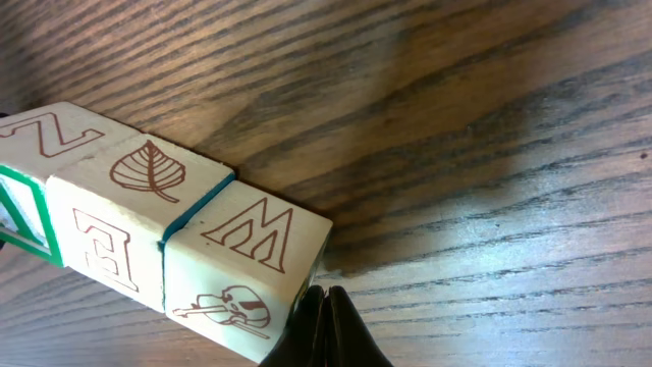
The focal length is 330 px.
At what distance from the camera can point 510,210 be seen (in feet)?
0.257

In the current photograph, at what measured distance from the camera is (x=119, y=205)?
7.2 cm

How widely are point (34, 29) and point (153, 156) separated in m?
0.049

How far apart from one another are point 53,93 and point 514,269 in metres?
0.142

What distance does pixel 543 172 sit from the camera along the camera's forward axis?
7.2cm

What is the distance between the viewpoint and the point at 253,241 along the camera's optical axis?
0.077 meters

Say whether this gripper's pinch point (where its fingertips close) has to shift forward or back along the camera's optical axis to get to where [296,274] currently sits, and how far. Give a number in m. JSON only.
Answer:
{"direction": "back", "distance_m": 0.021}

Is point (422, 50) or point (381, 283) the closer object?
point (422, 50)

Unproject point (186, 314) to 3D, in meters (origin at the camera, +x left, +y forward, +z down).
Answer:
(0.034, 0.081, 0.033)

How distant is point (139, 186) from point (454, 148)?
74 mm

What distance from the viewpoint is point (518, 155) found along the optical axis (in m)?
0.072

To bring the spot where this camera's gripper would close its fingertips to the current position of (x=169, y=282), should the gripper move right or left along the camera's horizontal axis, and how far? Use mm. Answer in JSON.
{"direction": "left", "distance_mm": 36}

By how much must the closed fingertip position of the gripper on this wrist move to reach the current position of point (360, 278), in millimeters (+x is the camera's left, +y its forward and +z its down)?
(-12, 8, -5)

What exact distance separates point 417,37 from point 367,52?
1.0 cm

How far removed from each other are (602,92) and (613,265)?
4.3 cm

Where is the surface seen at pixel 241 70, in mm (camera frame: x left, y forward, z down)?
(19, 79, -27)

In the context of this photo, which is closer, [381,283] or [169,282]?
[169,282]

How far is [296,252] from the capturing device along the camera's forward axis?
0.078m

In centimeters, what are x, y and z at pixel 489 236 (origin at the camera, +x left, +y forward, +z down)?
(-4.2, 8.3, 1.4)

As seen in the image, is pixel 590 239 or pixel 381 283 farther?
pixel 381 283

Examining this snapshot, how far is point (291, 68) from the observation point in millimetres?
76

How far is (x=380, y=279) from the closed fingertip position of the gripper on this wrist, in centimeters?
1.9

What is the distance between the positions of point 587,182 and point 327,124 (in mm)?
58

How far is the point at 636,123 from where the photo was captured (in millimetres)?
63

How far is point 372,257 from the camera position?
0.097 m
